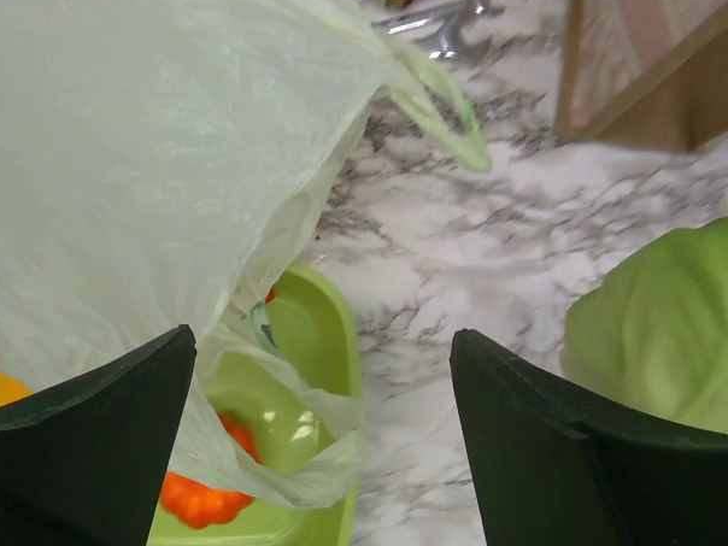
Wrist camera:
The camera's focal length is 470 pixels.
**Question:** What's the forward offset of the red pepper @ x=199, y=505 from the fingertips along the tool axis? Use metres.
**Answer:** 0.012 m

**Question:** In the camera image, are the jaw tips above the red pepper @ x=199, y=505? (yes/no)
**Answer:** yes

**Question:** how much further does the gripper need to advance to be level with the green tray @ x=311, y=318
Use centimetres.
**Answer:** 15.7 cm

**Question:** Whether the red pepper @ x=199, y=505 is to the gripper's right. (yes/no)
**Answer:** no

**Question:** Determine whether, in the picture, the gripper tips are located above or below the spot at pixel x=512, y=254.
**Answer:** below

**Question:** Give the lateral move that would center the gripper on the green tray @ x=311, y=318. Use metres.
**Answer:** left: 0.023 m

